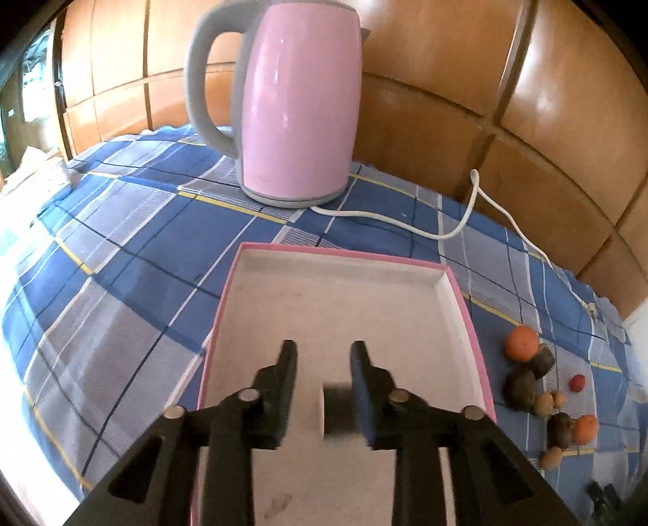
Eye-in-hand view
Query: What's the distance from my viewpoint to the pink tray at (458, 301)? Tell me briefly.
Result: Close to 0.186 m.
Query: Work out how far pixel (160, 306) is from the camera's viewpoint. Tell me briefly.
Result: Depth: 0.176 m.
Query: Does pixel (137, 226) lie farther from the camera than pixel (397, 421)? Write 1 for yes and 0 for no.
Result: 1
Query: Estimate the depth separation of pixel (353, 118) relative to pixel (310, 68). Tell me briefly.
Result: About 0.064 m.
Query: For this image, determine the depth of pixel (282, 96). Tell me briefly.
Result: About 0.180 m from the camera.
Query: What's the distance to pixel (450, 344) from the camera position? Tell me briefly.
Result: Close to 0.186 m.
